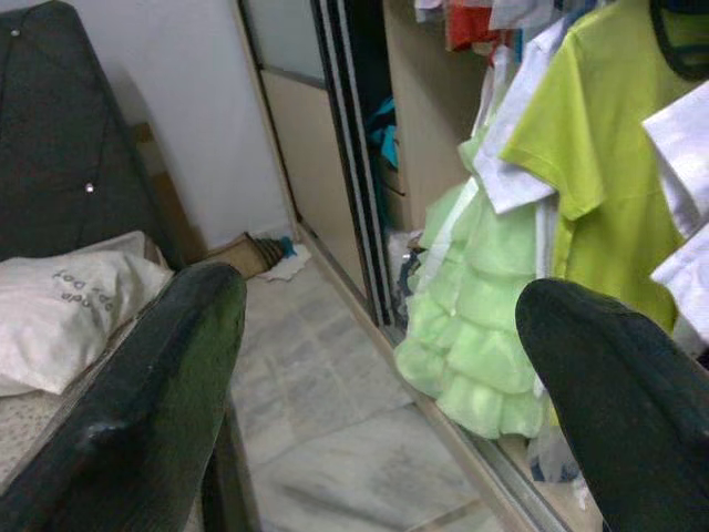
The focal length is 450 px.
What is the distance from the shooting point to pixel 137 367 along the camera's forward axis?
0.063 m

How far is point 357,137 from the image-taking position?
3.294 feet

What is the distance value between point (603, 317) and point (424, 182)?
3.519ft

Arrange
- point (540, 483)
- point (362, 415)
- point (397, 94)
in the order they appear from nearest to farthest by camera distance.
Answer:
point (540, 483) < point (397, 94) < point (362, 415)

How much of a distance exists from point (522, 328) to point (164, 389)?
7.8 cm

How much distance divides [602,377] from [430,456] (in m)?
1.024

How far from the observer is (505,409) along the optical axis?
71.0cm

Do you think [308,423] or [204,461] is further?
[308,423]

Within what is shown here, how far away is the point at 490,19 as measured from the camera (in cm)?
59.1

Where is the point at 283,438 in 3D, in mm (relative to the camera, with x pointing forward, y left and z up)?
(1109, 185, -431)

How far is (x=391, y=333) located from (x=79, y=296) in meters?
0.759

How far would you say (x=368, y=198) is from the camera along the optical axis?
1078 mm

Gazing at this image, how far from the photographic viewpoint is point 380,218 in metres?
1.120

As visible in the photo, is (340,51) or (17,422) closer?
(17,422)

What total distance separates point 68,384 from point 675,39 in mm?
936

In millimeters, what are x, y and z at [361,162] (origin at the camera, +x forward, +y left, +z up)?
(1031, -8, 230)

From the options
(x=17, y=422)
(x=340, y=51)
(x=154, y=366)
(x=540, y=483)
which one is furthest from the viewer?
(x=340, y=51)

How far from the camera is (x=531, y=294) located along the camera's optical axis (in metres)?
0.098

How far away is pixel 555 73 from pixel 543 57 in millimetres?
45

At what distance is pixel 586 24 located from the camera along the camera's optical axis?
45.9 cm

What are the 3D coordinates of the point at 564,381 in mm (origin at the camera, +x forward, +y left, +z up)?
(87, -40, -23)

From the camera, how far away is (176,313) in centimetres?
7.5

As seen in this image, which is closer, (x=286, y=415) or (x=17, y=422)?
(x=17, y=422)
